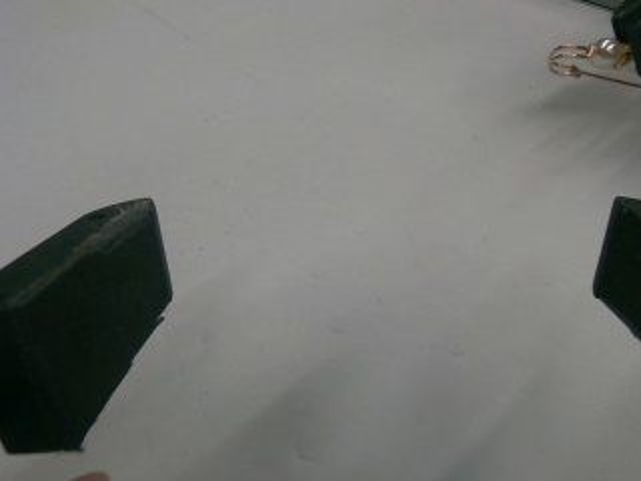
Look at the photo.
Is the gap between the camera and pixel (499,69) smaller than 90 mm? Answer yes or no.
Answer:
no
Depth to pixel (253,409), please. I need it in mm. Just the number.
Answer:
121
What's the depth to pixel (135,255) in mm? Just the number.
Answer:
76
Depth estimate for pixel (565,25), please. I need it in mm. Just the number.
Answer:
264
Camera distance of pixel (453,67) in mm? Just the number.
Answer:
233
